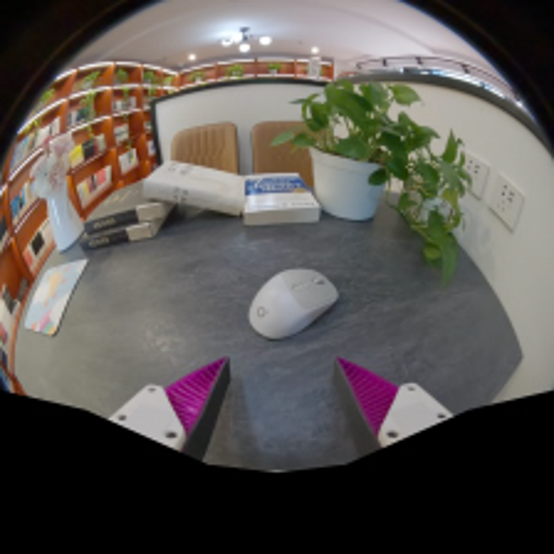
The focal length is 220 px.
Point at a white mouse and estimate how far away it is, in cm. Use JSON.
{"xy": [290, 298], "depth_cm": 21.8}
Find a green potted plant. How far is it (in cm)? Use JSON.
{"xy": [357, 147], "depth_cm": 24.2}
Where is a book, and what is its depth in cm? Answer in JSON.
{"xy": [273, 199], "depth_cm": 40.2}
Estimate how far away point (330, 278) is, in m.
0.292
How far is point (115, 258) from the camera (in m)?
0.333
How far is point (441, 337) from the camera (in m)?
0.213
